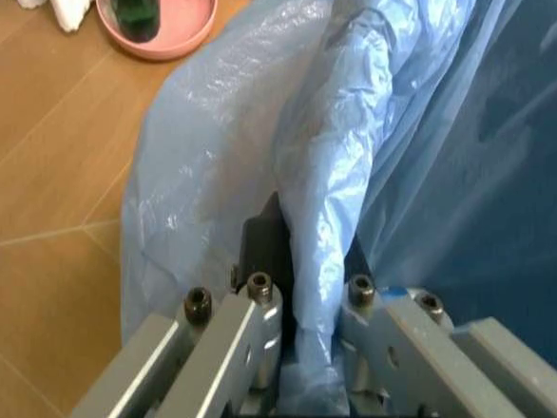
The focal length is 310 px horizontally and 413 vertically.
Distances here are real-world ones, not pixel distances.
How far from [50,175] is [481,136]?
0.514 m

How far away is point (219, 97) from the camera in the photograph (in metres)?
0.184

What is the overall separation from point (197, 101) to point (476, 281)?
0.738ft

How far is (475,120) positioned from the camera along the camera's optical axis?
204mm

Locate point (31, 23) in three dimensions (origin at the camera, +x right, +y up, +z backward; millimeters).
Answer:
(-423, 239, -513)

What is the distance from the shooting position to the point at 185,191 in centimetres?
17.1

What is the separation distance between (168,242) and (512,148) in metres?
0.219

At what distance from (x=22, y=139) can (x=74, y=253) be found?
16.7 cm

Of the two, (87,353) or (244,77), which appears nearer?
(244,77)

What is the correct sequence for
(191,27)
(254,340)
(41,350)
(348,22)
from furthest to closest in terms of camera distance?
(191,27) → (41,350) → (348,22) → (254,340)

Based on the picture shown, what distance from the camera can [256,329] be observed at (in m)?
0.088

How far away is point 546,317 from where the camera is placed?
0.207 metres

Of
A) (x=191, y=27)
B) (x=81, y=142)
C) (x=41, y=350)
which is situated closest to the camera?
(x=41, y=350)

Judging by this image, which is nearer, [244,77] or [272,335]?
[272,335]

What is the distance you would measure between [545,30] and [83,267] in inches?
18.83

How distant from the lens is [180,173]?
0.173m

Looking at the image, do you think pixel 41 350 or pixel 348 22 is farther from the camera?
pixel 41 350

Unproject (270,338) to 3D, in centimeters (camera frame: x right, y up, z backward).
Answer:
(-0.3, -3.0, -9.6)

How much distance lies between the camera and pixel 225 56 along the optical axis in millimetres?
187

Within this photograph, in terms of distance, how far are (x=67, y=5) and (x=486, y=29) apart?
0.574m

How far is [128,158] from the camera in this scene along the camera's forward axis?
18.21 inches

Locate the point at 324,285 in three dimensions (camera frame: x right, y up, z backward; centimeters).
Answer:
(1.4, -1.8, -9.6)

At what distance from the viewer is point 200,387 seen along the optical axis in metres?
0.065
